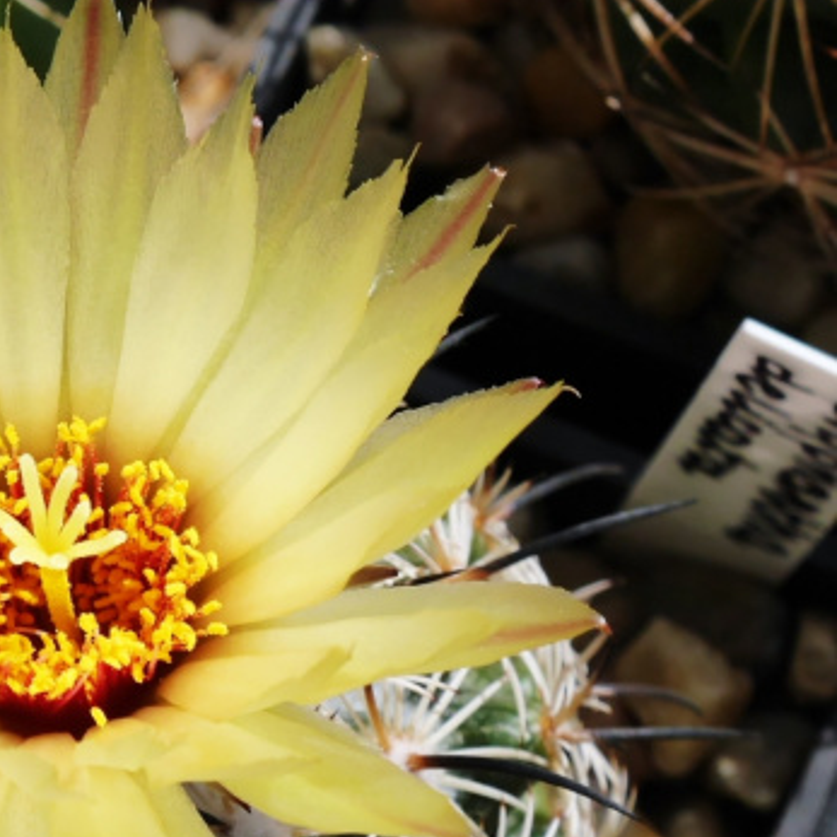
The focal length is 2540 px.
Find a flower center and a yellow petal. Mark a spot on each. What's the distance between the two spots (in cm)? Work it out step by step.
Flower center: at (68, 582), depth ≈ 14.4 cm
Yellow petal: at (372, 645), depth ≈ 12.6 cm
Gap across the image ≈ 1.5 cm
Depth gap = 14.4 − 12.6 = 1.8 cm
Straight-line distance = √(gap across the image² + depth gap²) = √(1.5² + 1.8²) = 2.3 cm
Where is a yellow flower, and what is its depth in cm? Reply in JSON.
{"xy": [37, 514], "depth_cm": 13.9}
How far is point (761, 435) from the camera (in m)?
0.19
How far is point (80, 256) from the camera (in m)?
0.14
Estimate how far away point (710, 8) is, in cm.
18.8
